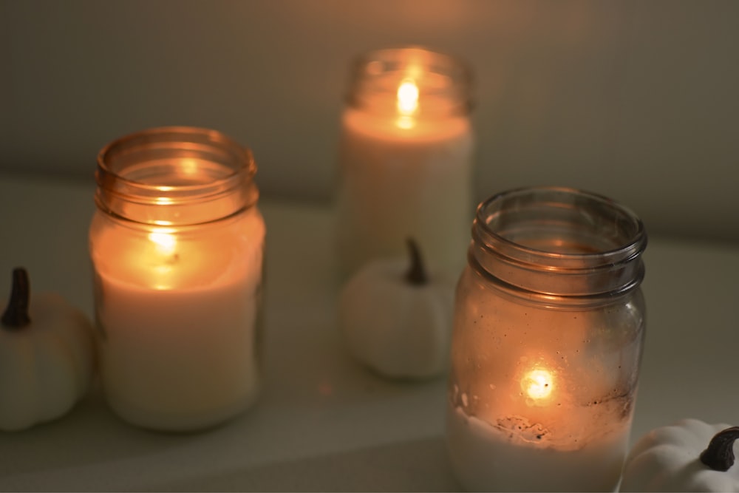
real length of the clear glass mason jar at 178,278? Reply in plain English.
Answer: It measures roughly 13.5 centimeters.
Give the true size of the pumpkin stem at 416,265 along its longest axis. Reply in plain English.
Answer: Around 2.4 centimeters, longest side.
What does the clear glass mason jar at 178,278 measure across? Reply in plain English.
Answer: It's about 7.4 centimeters across.
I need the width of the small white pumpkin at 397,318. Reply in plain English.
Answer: 6.1 centimeters
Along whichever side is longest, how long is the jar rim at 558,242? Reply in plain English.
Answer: It measures roughly 7.3 centimeters.
